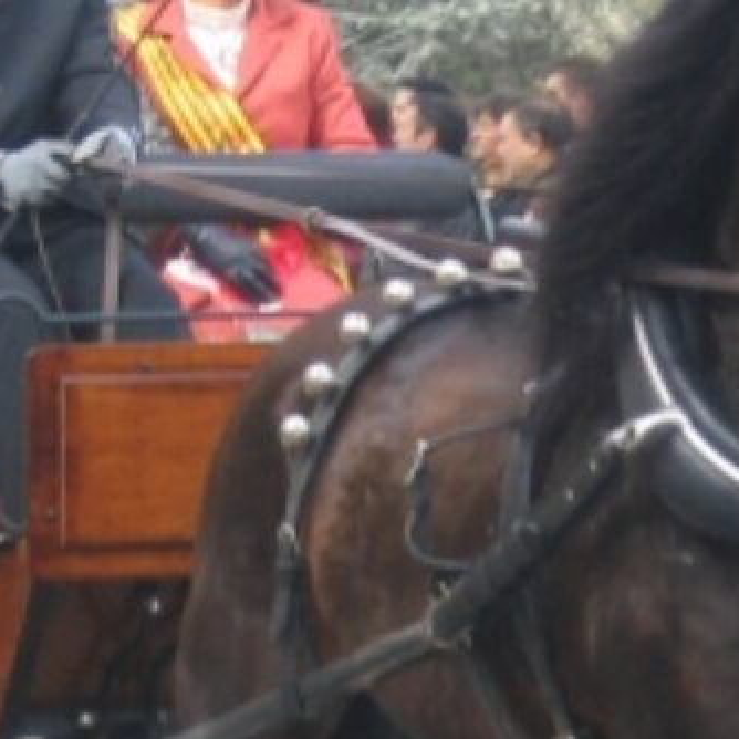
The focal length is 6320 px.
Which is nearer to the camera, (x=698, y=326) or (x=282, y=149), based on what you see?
(x=698, y=326)

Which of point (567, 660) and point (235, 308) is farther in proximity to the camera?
point (235, 308)

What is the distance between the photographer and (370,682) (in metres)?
9.75

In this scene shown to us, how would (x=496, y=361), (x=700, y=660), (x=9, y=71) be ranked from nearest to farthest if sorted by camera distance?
1. (x=700, y=660)
2. (x=496, y=361)
3. (x=9, y=71)

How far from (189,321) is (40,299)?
1.78 ft

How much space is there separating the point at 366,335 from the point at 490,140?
6783mm

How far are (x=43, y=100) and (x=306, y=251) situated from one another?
2.85 ft

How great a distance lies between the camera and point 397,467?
9844 mm

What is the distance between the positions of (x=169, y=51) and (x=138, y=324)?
1.09m

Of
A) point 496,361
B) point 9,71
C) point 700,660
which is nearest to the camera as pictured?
point 700,660

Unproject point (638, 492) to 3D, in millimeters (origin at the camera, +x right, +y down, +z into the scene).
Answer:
(362, 165, 8498)

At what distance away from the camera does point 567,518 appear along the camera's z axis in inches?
340

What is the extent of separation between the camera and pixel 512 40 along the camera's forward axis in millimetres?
32627

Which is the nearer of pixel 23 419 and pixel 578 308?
pixel 578 308

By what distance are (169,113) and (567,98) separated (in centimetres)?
282

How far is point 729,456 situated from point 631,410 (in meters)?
0.31

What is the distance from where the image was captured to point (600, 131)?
8.72 m

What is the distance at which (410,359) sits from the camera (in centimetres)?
1015

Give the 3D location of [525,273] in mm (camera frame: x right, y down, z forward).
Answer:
(254, -157, 10290)

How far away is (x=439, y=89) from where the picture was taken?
17678 mm

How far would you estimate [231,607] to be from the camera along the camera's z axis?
10620mm

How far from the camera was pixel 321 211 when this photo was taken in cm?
1133

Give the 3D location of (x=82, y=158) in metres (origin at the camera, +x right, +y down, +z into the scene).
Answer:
(-0.49, -0.36, 10.92)
